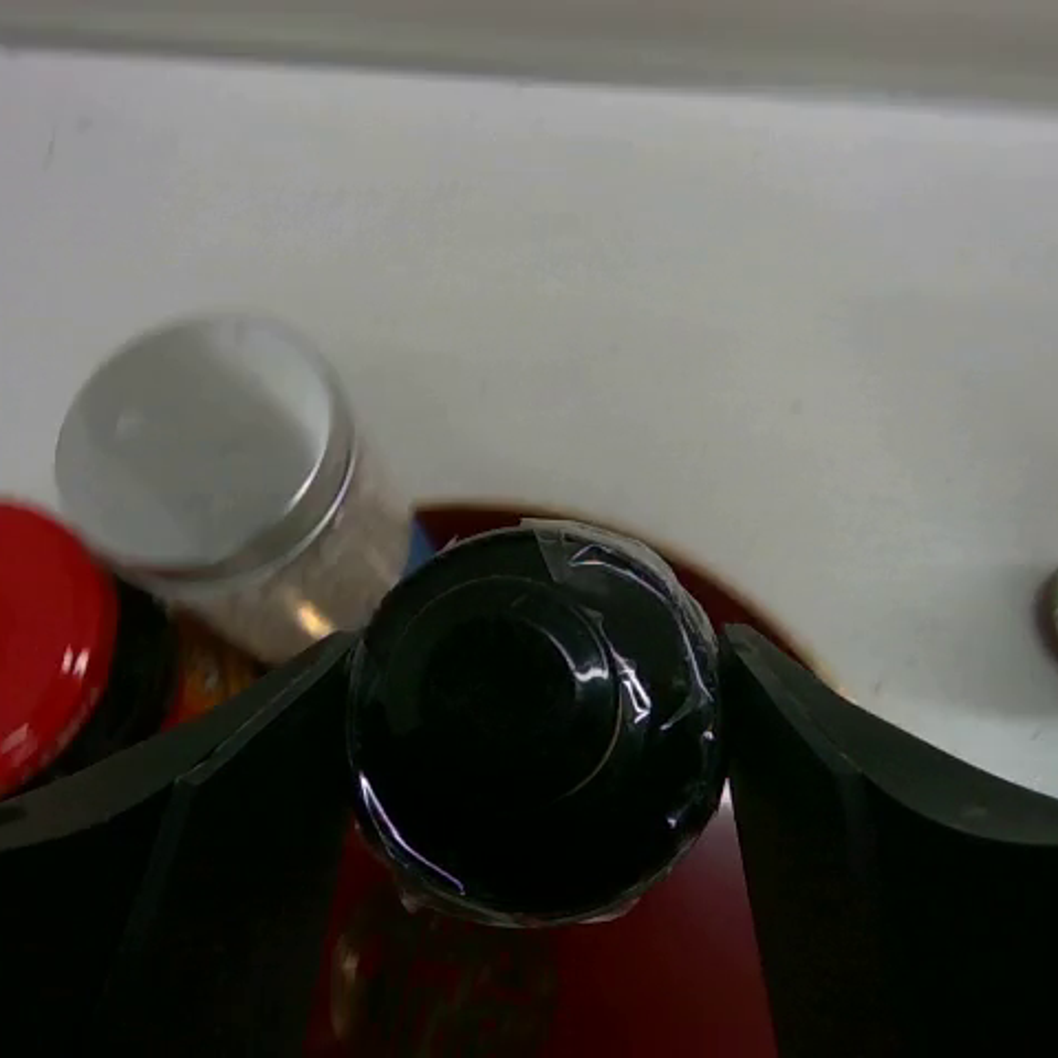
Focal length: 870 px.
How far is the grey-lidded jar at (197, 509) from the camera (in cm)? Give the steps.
True span ≈ 5.5 cm
Opposite edges: (106, 560), (353, 423)
Span in the image = √((353 - 106)² + (560 - 423)²) = 282 px
Distance = focal length · true span / span in the image = 870 · 5.5 / 282 = 17.0 cm
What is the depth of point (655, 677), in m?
0.121
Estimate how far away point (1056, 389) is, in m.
0.341
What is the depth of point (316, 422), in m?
0.176
